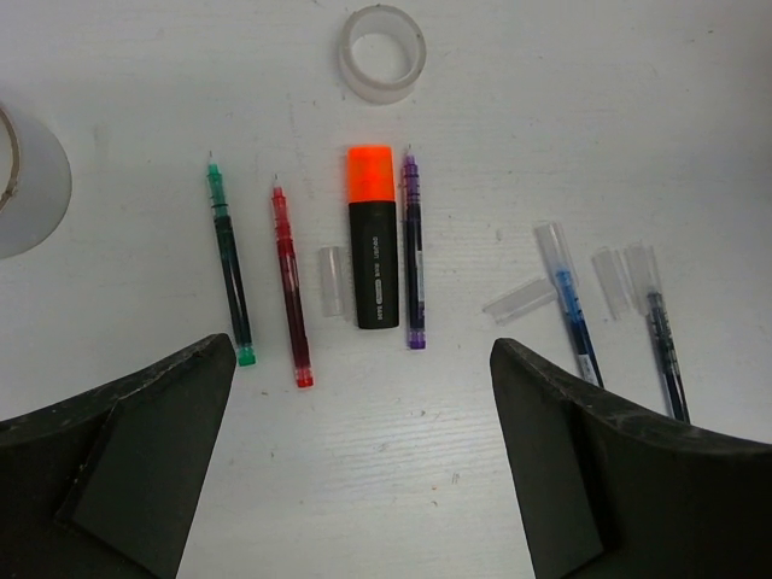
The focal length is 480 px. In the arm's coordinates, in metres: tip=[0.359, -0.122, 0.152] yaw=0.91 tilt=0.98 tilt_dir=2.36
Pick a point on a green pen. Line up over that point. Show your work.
Green pen: at (234, 288)
Where the gripper would land: (331, 340)
Offset right in the image ~ -0.055 m
Offset up in the image ~ 0.030 m
Image right, in the arm's axes = (cos(yaw), sin(yaw)) = (cos(0.91), sin(0.91)) = (0.614, 0.790)
Image up, in the arm's axes = (-sin(yaw), cos(yaw)) = (-0.790, 0.614)
Move = offset right * image right + offset up * image up = -0.055 * (0.614, 0.790) + 0.030 * (-0.790, 0.614) = (-0.057, -0.025) m
Goal = tip + move = (0.359, -0.122) + (-0.057, -0.025) = (0.302, -0.147) m
Distance to move = sqrt((-0.057)**2 + (-0.025)**2) = 0.062 m
Lined up already (within 0.02 m)? 0.062 >= 0.02, so no
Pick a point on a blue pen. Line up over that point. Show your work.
Blue pen: at (553, 246)
Where the gripper would land: (331, 340)
Offset right in the image ~ 0.139 m
Offset up in the image ~ 0.060 m
Image right, in the arm's axes = (cos(yaw), sin(yaw)) = (cos(0.91), sin(0.91)) = (0.614, 0.790)
Image up, in the arm's axes = (-sin(yaw), cos(yaw)) = (-0.790, 0.614)
Move = offset right * image right + offset up * image up = 0.139 * (0.614, 0.790) + 0.060 * (-0.790, 0.614) = (0.038, 0.147) m
Goal = tip + move = (0.359, -0.122) + (0.038, 0.147) = (0.397, 0.025) m
Distance to move = sqrt(0.038**2 + 0.147**2) = 0.152 m
Lined up already (within 0.02 m)? 0.152 >= 0.02, so no
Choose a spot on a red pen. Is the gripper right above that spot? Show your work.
Red pen: at (304, 376)
Where the gripper would land: (331, 340)
Offset right in the image ~ -0.015 m
Offset up in the image ~ -0.019 m
Image right, in the arm's axes = (cos(yaw), sin(yaw)) = (cos(0.91), sin(0.91)) = (0.614, 0.790)
Image up, in the arm's axes = (-sin(yaw), cos(yaw)) = (-0.790, 0.614)
Move = offset right * image right + offset up * image up = -0.015 * (0.614, 0.790) + (-0.019) * (-0.790, 0.614) = (0.006, -0.024) m
Goal = tip + move = (0.359, -0.122) + (0.006, -0.024) = (0.365, -0.146) m
Distance to move = sqrt(0.006**2 + (-0.024)**2) = 0.025 m
Lined up (within 0.02 m)? 0.025 >= 0.02, so no
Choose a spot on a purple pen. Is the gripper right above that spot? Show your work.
Purple pen: at (414, 246)
Where the gripper would land: (331, 340)
Offset right in the image ~ 0.048 m
Offset up in the image ~ 0.056 m
Image right, in the arm's axes = (cos(yaw), sin(yaw)) = (cos(0.91), sin(0.91)) = (0.614, 0.790)
Image up, in the arm's axes = (-sin(yaw), cos(yaw)) = (-0.790, 0.614)
Move = offset right * image right + offset up * image up = 0.048 * (0.614, 0.790) + 0.056 * (-0.790, 0.614) = (-0.015, 0.072) m
Goal = tip + move = (0.359, -0.122) + (-0.015, 0.072) = (0.344, -0.050) m
Distance to move = sqrt((-0.015)**2 + 0.072**2) = 0.074 m
Lined up (within 0.02 m)? 0.074 >= 0.02, so no
